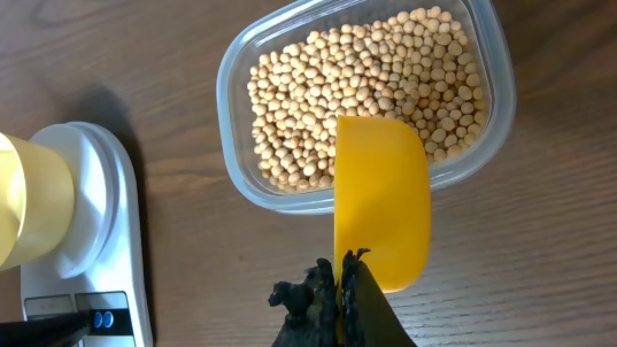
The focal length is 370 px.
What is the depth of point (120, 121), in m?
0.37
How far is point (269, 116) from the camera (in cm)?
23.5
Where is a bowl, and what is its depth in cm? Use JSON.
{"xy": [5, 203], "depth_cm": 34.7}
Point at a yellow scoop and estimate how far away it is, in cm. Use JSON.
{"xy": [383, 203], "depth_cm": 10.6}
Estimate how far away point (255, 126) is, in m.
0.24
